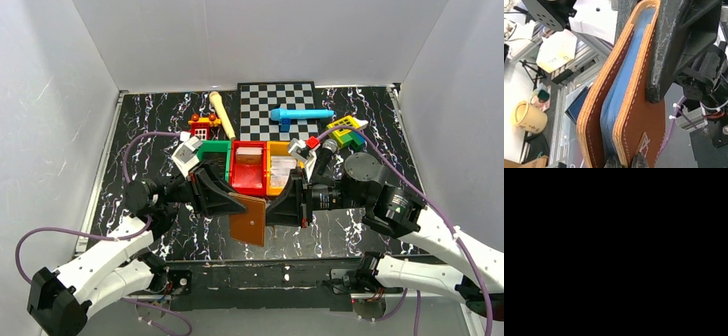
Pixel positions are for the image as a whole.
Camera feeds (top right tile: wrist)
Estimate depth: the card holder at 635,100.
Somewhere near 11.3 centimeters.
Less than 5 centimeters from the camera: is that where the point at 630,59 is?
no
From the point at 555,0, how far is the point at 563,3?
My estimate is 1.4 centimeters.
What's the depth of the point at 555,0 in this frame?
Roughly 45.8 centimeters.
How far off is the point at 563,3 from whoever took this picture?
Depth: 46.7 centimeters.
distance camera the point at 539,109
Roughly 274.5 centimeters.
